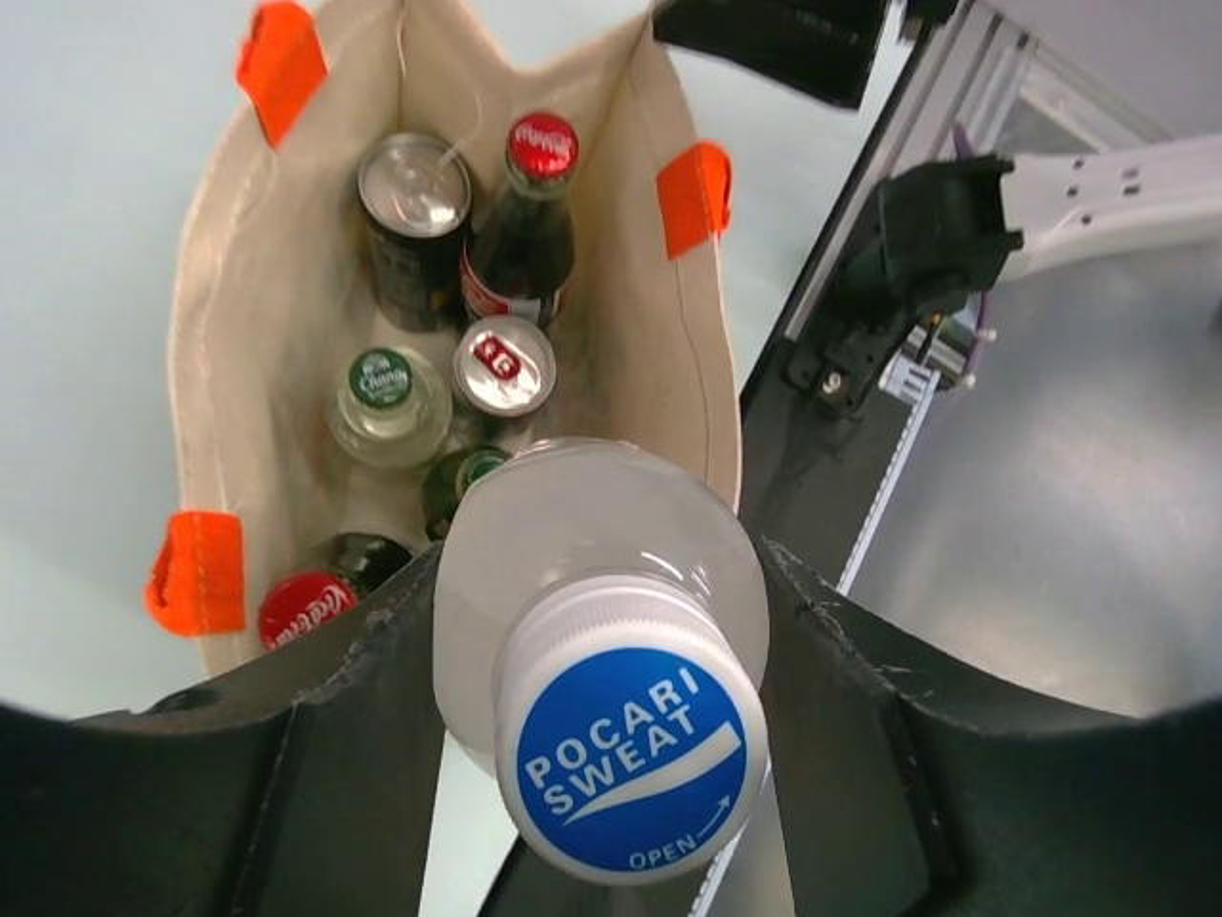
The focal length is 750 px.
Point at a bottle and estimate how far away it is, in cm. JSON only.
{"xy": [520, 253], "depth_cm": 34.5}
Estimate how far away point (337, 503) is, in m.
0.458
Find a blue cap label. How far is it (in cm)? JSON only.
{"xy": [634, 740], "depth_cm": 8.7}
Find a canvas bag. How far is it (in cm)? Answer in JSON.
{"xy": [273, 295], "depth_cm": 32.5}
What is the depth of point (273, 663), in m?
0.086
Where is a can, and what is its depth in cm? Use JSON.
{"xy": [413, 182], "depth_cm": 36.8}
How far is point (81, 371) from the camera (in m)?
0.452
